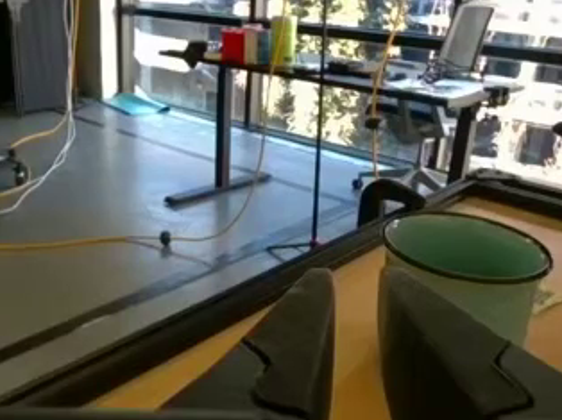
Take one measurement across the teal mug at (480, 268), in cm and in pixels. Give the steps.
Physical size ≈ 10.7 cm
Edge pixels: (388, 222), (534, 295)
Size in pixels = √((534 - 388)² + (295 - 222)²) = 163 px
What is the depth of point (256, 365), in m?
0.067
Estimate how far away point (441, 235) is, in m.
0.427
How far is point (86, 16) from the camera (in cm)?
473.4
